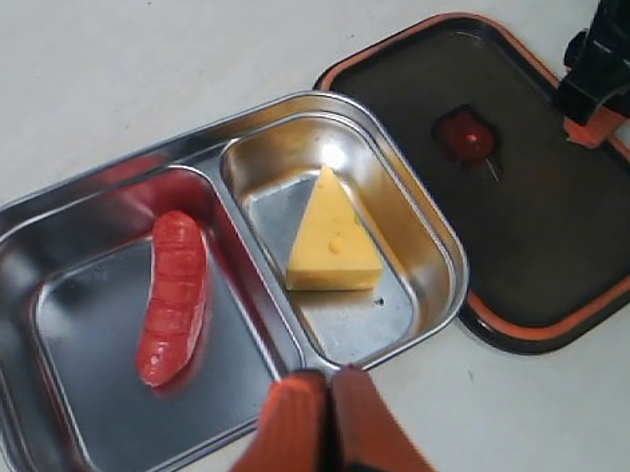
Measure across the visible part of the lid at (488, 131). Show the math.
Real size ≈ 22.9 cm
Opposite edges: (419, 23), (606, 318)
Size in pixels = sqrt((606 - 419)^2 + (318 - 23)^2) = 349 px
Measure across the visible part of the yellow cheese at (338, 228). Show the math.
Real size ≈ 5.7 cm
Opposite edges: (333, 290), (342, 188)
Size in pixels = sqrt((342 - 333)^2 + (290 - 188)^2) = 102 px
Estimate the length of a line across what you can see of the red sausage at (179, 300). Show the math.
Real size ≈ 3.0 cm
Opposite edges: (149, 297), (207, 304)
Size in pixels = sqrt((207 - 149)^2 + (304 - 297)^2) = 58 px
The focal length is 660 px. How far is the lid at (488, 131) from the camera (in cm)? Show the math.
Distance from the camera = focal length * real size / size in pixels = 660 * 22.9 / 349 = 43.3 cm
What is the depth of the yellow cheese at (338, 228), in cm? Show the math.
Distance from the camera = focal length * real size / size in pixels = 660 * 5.7 / 102 = 36.9 cm
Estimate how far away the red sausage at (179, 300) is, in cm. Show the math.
Distance from the camera = focal length * real size / size in pixels = 660 * 3.0 / 58 = 34.1 cm
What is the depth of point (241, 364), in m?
0.35
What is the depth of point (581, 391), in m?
0.35
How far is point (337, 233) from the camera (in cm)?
35.2
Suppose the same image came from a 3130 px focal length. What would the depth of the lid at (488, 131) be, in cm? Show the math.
Distance from the camera = focal length * real size / size in pixels = 3130 * 22.9 / 349 = 205.4 cm
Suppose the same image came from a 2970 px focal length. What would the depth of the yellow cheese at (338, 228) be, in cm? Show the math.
Distance from the camera = focal length * real size / size in pixels = 2970 * 5.7 / 102 = 166.0 cm
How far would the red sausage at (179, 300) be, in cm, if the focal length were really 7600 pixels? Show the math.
Distance from the camera = focal length * real size / size in pixels = 7600 * 3.0 / 58 = 393.1 cm
